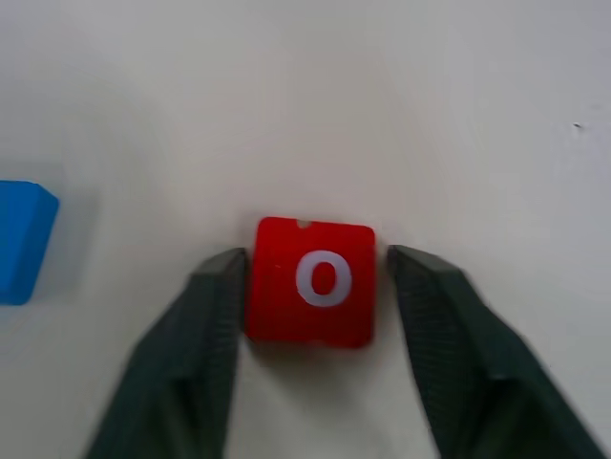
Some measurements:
Point (308, 302) and point (381, 304): distance? Report lengths in inches. -> 1.0 in
How far into the scene is point (345, 320), counting from the camera? Report lengths in inches. -> 3.7 in
Could you tell me how far apart point (345, 320) and point (283, 322) really are? Report lengths in inches. -> 0.6 in
Estimate how far from the lens point (318, 393) is. Report lengths in inches. -> 3.9 in
Tell me how far it is between point (318, 393) and point (331, 220). Report lengths in inches. -> 1.9 in
For point (331, 220) and point (283, 322), whose distance to the camera is larger? -> Point (331, 220)
How far from the camera would you say point (381, 304) is? Report lengths in inches. -> 4.3 in
Depth reading at point (333, 410)? Report lengths in inches. -> 3.8 in
